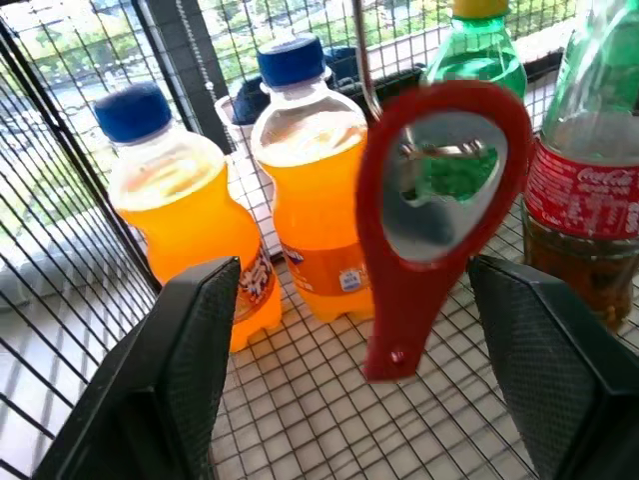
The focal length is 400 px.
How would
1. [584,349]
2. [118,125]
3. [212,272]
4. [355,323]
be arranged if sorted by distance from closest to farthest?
1. [584,349]
2. [212,272]
3. [118,125]
4. [355,323]

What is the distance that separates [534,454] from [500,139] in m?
0.062

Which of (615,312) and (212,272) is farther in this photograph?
(615,312)

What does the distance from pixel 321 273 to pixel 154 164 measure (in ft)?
0.344

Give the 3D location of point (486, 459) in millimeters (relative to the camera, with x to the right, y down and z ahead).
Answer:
(76, 99, 178)

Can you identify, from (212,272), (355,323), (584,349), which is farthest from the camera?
(355,323)

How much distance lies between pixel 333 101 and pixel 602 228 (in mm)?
130

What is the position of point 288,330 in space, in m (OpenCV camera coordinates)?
(-0.020, 0.060, 0.263)

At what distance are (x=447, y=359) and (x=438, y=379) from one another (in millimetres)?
14

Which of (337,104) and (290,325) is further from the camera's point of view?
(290,325)

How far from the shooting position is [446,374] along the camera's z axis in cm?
21.4

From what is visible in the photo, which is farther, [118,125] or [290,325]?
[290,325]

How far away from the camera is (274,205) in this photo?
0.225 meters

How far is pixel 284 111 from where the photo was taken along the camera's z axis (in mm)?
190

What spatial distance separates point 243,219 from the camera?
22.1cm

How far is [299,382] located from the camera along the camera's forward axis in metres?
0.230

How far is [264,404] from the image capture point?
0.224 m

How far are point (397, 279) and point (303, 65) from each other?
0.396 feet

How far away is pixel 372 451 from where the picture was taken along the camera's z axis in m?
0.191

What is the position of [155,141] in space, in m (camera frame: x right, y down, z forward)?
(-0.076, -0.046, 0.185)

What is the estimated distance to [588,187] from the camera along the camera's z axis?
160 millimetres

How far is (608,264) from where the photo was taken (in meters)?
0.176

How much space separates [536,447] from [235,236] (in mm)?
173
